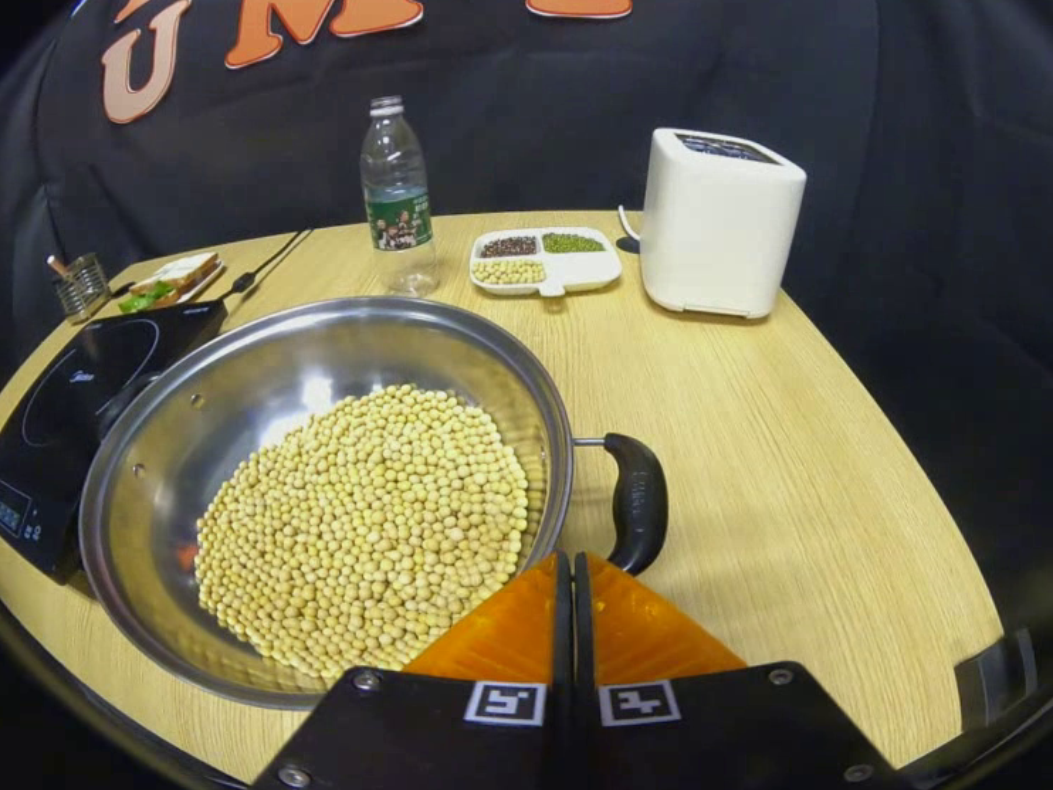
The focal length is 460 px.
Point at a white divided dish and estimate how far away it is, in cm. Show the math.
Location: (581, 271)
Opposite edges: (470, 261), (619, 261)
Apparent size = 619 - 470 = 149 px
Physical size ≈ 15.8 cm
Depth = focal length × physical size / apparent size = 460 × 15.8 / 149 = 48.8 cm
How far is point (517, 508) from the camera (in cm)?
22.1
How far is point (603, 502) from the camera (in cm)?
24.2
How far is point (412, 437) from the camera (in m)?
0.262
